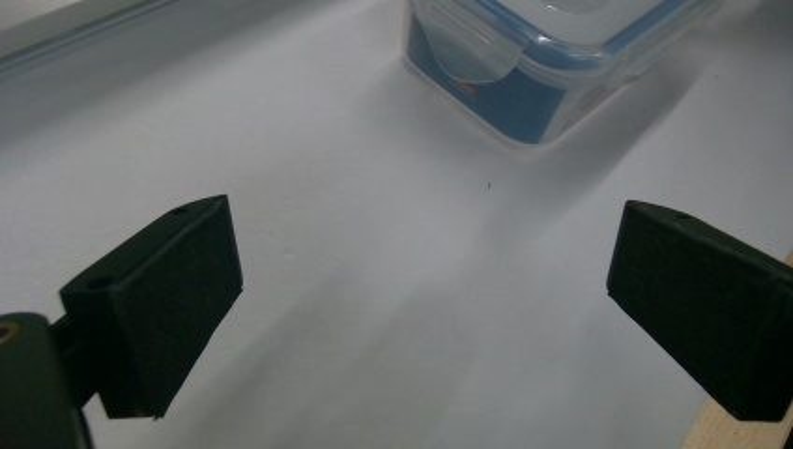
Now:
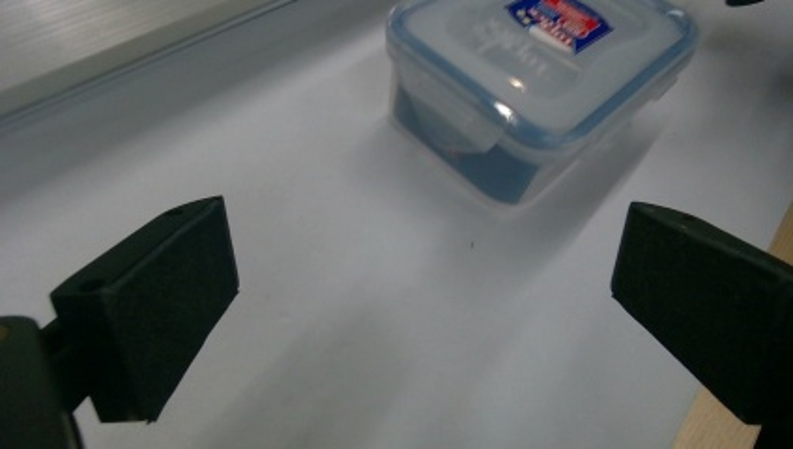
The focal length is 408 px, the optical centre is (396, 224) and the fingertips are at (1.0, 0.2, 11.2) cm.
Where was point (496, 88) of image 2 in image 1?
[517, 7]
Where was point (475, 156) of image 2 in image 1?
[493, 85]
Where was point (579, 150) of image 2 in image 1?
[609, 72]
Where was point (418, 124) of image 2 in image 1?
[432, 60]
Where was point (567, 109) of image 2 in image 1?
[596, 24]
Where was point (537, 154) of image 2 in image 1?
[562, 75]
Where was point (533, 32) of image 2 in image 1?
out of view
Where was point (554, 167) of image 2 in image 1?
[581, 96]
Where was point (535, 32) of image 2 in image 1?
out of view
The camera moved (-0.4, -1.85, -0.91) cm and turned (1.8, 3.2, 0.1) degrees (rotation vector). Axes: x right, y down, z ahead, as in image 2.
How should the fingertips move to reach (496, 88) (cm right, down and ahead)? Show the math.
Match in image 1: (517, 7)
Lens distortion: small
Without the rotation = (517, 7) rotated by (-1.8, -3.2, -0.1) degrees = (491, 26)
Disparity in y = 26 - 88 = -62 px
Pixels from centre = 26 - 224 = -198 px
Depth = (focal length * move down - pixels from centre * move ahead) / disparity = (408 * (-1.85) - (-198) * (-0.91)) / (-62) = (-754.8 - 180.18) / (-62) = -934.98 / (-62) = 15.1 cm
Right of the camera = (x - centre x) * depth / focal length = (496 - 396) * 15.1 / 408 = 3.7 cm
Down from the camera = (y - centre y) * depth / focal length = (88 - 224) * 15.1 / 408 = -5.0 cm
Offset = (right, down, depth) - fingertips = (3.7, -5.0, 15.1) - (1.0, 0.2, 11.2) = (2.7, -5.2, 3.9) cm
Between the fingers? no
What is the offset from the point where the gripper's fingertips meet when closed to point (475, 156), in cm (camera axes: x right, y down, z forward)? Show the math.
Match in image 1: (493, 85)
Lens distortion: small
Without the rotation = (493, 85) rotated by (-1.8, -3.2, -0.1) degrees = (468, 101)
Disparity in y = 101 - 156 = -55 px
Pixels from centre = 101 - 224 = -123 px
Depth = (focal length * move down - pixels from centre * move ahead) / disparity = (408 * (-1.85) - (-123) * (-0.91)) / (-55) = (-754.8 - 111.93) / (-55) = -866.73 / (-55) = 15.8 cm
Right of the camera = (x - centre x) * depth / focal length = (475 - 396) * 15.8 / 408 = 3.1 cm
Down from the camera = (y - centre y) * depth / focal length = (156 - 224) * 15.8 / 408 = -2.6 cm
Offset = (right, down, depth) - fingertips = (3.1, -2.6, 15.8) - (1.0, 0.2, 11.2) = (2.1, -2.8, 4.6) cm
Between the fingers? no
